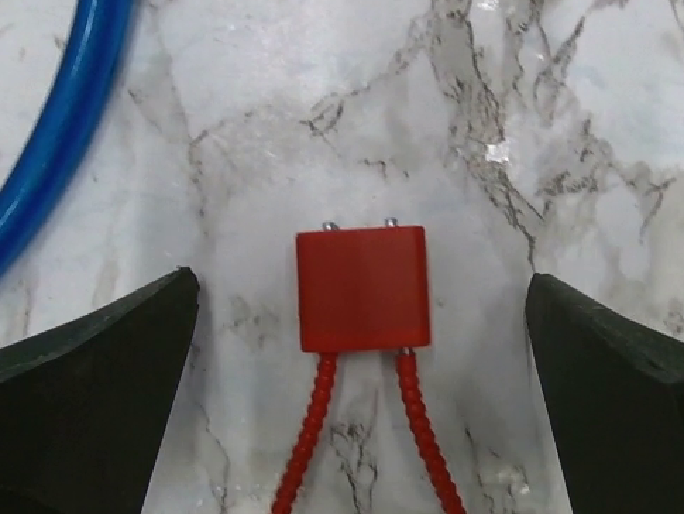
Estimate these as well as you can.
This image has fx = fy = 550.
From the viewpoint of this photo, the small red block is 5.5 in away.
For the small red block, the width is 1.3 in.
